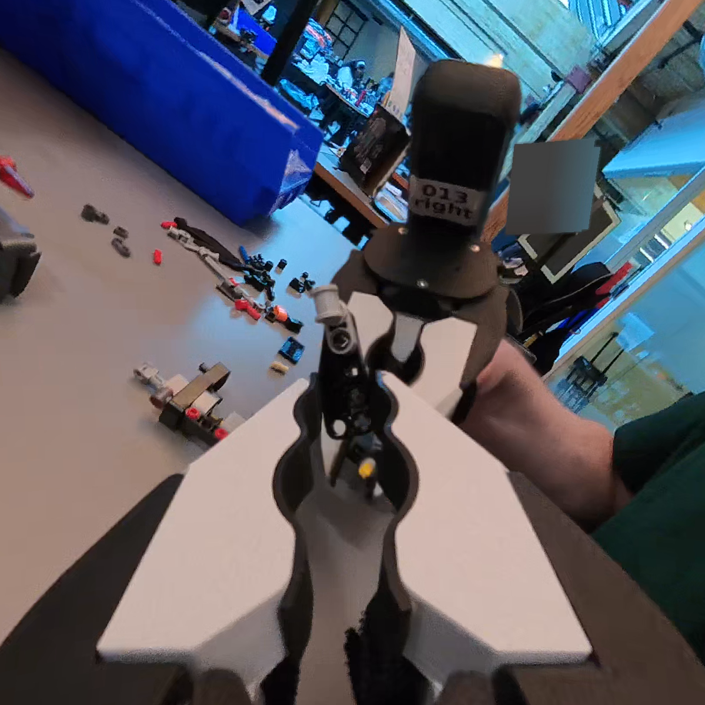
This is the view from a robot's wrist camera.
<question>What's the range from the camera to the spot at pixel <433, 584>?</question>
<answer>7 centimetres</answer>
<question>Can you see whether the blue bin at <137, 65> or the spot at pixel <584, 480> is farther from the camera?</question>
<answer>The blue bin at <137, 65></answer>
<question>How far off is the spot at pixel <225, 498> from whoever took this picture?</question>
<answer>8 centimetres</answer>
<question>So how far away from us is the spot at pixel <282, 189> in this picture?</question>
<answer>50 centimetres</answer>
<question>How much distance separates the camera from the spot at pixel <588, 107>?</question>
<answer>375 centimetres</answer>
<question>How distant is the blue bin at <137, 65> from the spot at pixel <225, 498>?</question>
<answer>48 centimetres</answer>
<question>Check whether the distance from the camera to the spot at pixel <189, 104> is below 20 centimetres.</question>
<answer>Nope</answer>
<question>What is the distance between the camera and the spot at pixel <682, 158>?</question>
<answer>497 centimetres</answer>
